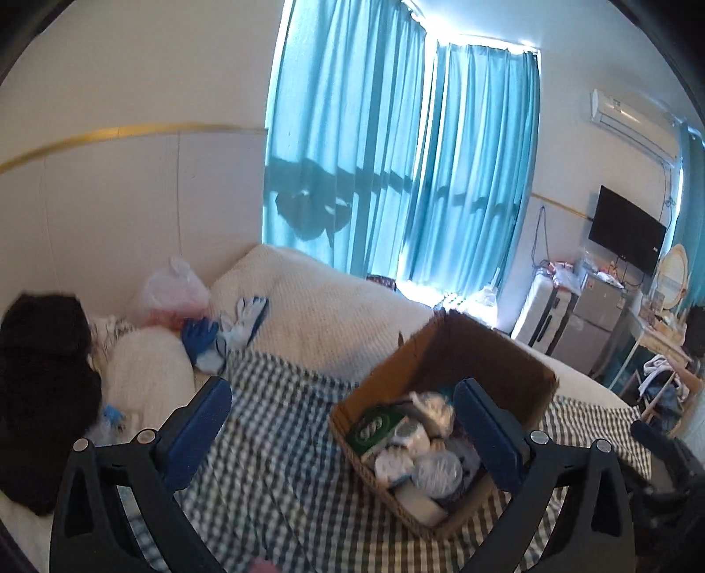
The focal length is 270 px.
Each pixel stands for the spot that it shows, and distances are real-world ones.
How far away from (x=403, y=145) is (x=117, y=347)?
2.007 metres

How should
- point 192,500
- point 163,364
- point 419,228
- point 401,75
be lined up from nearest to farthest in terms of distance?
point 192,500 < point 163,364 < point 401,75 < point 419,228

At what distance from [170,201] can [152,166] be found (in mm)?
119

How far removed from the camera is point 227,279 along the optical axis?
766mm

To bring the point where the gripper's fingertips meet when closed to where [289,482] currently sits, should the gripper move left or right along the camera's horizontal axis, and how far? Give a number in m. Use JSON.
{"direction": "left", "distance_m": 0.083}

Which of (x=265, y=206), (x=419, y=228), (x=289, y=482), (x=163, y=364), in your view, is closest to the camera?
(x=289, y=482)

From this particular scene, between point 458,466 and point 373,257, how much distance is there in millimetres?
1809

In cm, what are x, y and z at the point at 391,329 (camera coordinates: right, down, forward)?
(11.7, 6.1, 62.7)

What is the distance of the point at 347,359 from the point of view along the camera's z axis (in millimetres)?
563

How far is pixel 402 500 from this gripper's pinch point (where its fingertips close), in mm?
263

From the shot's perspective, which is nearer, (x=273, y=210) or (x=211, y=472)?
(x=211, y=472)

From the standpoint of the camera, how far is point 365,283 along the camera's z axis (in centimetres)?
78.7

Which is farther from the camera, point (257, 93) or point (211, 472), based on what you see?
point (257, 93)

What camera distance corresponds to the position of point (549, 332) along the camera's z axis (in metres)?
1.402

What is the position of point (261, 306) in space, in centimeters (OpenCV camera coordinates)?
(-19.8, 1.0, 65.5)

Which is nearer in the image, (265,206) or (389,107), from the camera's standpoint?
(265,206)

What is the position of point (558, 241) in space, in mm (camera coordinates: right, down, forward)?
(1603, -453, 1503)

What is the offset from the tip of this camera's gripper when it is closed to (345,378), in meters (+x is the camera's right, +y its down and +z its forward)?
(0.007, 0.117, 0.402)

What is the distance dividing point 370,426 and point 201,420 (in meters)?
0.346

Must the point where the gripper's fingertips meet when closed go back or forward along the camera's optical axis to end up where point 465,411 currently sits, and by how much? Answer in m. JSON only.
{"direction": "back", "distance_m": 0.037}

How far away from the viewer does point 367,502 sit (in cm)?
33.5

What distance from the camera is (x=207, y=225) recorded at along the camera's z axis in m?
0.743

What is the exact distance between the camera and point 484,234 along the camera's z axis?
190.8cm

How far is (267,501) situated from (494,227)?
7.270ft

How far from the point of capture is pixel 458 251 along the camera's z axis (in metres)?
2.111

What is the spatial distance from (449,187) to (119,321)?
7.443ft

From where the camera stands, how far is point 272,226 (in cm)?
105.6
